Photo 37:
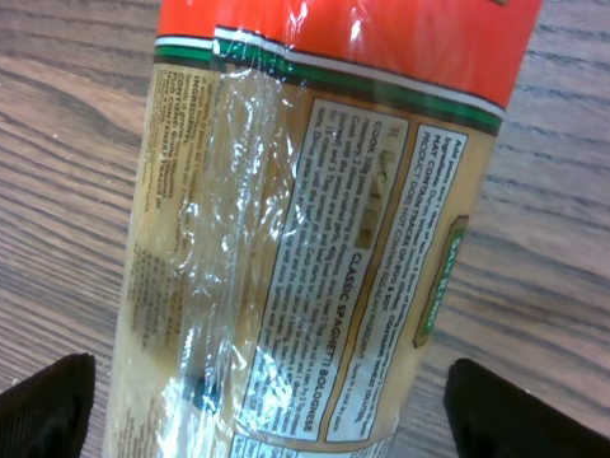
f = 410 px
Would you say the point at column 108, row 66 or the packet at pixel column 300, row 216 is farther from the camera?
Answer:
The point at column 108, row 66 is more distant.
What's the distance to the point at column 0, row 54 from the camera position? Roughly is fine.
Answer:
The depth is 12 cm.
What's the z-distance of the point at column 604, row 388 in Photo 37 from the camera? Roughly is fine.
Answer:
Roughly 12 cm from the viewpoint.
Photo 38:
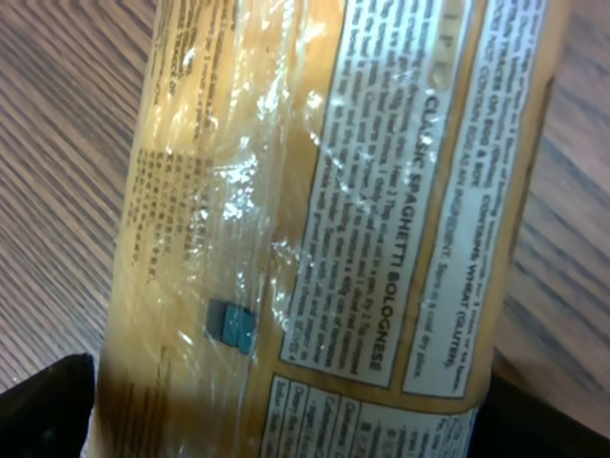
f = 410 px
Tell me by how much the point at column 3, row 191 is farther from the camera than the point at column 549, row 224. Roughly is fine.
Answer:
My estimate is 2 cm.
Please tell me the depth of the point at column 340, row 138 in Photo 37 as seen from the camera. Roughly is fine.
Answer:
About 7 cm.
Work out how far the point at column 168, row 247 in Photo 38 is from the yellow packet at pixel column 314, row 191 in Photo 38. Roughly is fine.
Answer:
I get 3 cm.
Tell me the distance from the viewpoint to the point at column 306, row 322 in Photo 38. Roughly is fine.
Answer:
About 7 cm from the camera.
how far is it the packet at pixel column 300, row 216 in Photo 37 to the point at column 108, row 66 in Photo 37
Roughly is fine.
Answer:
Somewhere around 9 cm.
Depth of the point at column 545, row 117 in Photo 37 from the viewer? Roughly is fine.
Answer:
11 cm from the camera.
